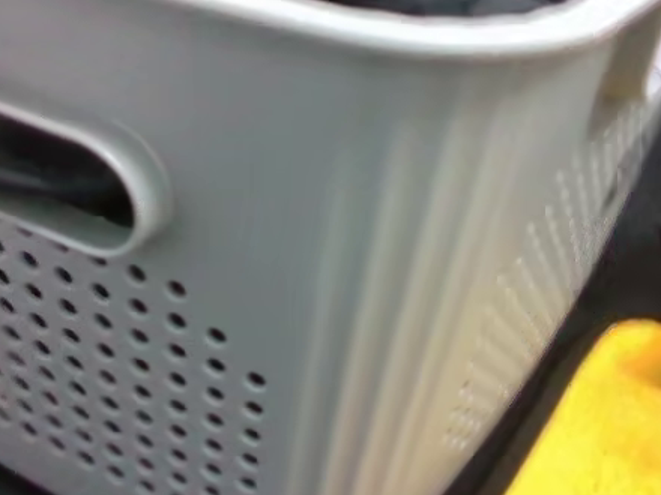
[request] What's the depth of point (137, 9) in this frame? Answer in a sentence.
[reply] The estimated depth of point (137, 9) from the camera is 16.3 cm.
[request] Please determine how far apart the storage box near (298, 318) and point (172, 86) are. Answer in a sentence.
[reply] distance from the storage box near (298, 318) to point (172, 86) is roughly 5.6 cm
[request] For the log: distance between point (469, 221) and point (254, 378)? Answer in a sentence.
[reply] distance from point (469, 221) to point (254, 378) is roughly 6.5 cm
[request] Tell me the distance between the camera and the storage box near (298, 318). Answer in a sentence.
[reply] In camera coordinates, the storage box near (298, 318) has a depth of 19.6 cm.
